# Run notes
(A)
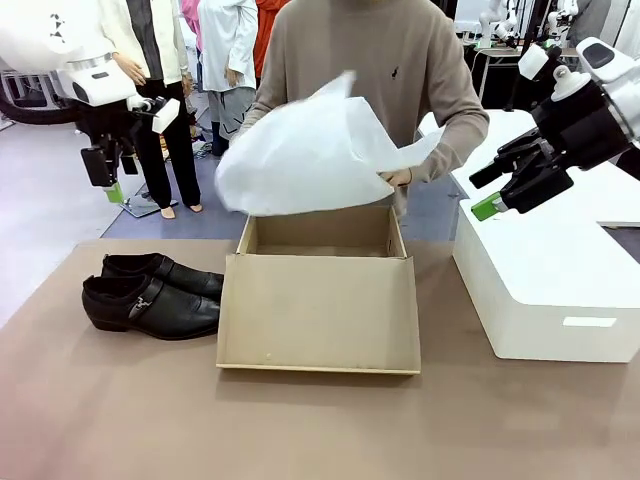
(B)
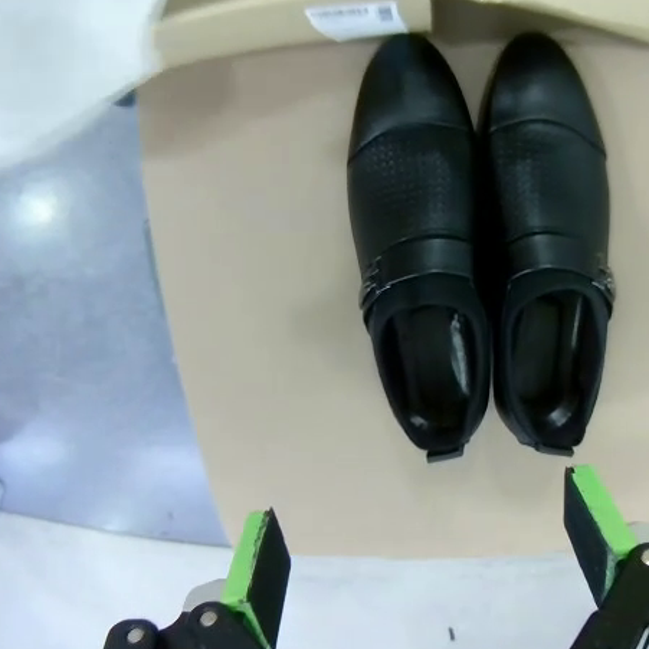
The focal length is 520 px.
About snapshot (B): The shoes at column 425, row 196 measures 8.4 cm across.
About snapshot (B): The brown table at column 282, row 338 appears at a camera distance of 40.5 cm.
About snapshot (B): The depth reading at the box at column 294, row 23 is 26.5 cm.
